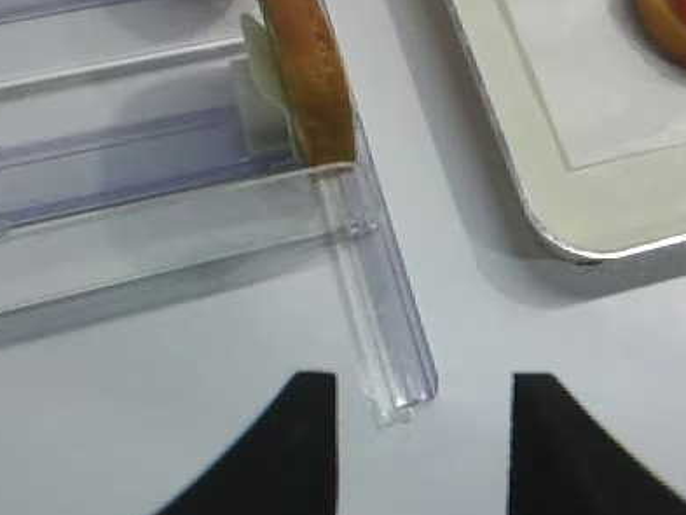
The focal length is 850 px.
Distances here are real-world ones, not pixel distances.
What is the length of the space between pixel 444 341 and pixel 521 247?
53 millimetres

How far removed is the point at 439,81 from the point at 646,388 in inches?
6.41

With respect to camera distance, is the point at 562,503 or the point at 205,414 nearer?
the point at 562,503

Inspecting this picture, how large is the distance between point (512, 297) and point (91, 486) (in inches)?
6.76

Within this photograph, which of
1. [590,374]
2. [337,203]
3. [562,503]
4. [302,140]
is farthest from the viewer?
[337,203]

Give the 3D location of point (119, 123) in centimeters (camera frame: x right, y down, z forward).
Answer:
(-9.6, -5.8, 38.0)

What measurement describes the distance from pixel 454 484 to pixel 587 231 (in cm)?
11.9

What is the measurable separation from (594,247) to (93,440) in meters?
0.201

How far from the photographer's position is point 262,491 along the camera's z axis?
8.5 cm

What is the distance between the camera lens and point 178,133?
1.237 ft

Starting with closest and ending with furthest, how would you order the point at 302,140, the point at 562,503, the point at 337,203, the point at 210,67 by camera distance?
the point at 562,503
the point at 302,140
the point at 337,203
the point at 210,67

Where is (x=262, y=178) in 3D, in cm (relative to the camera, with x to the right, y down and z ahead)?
(-3.4, -3.3, 36.4)

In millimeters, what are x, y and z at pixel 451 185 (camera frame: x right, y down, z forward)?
(47, -31, 364)

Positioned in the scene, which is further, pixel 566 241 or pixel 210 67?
pixel 210 67

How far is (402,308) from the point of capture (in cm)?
34.2

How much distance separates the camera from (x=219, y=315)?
343mm

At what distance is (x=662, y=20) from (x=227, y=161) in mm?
205

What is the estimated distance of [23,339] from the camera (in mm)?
341

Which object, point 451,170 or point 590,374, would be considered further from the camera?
point 451,170

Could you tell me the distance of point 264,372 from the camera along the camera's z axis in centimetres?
33.3

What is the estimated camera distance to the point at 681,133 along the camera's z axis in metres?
0.370

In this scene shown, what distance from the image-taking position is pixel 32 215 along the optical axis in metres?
0.363

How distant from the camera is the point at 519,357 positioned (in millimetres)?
333
